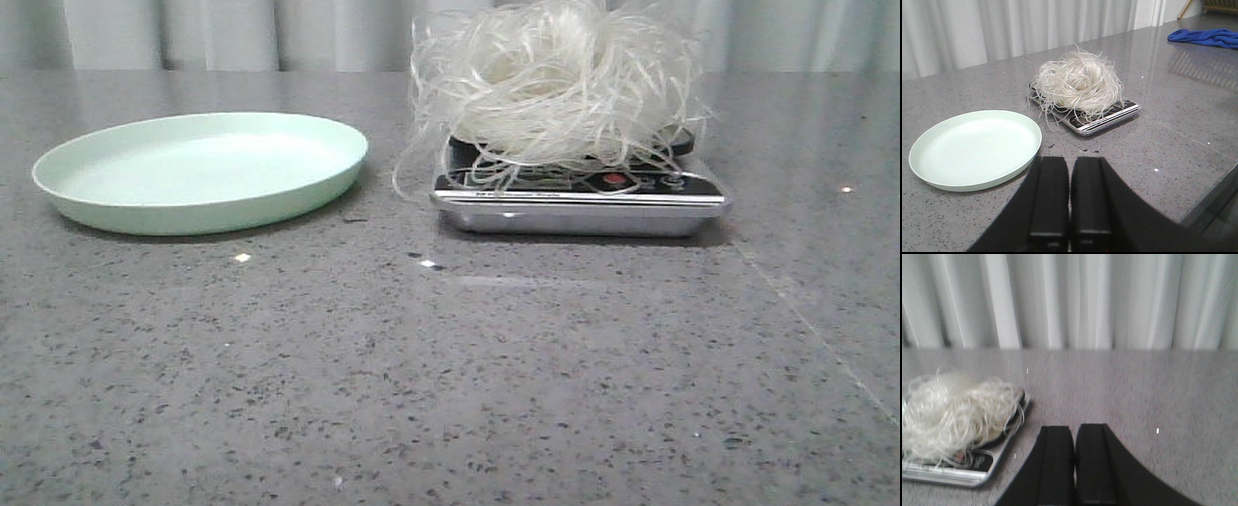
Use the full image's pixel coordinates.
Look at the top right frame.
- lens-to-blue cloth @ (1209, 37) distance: 912 millimeters
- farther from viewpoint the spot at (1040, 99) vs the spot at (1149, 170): the spot at (1040, 99)
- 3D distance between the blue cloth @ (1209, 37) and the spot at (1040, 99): 730 millimeters
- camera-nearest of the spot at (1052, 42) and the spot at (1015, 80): the spot at (1015, 80)
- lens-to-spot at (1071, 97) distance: 440 millimeters
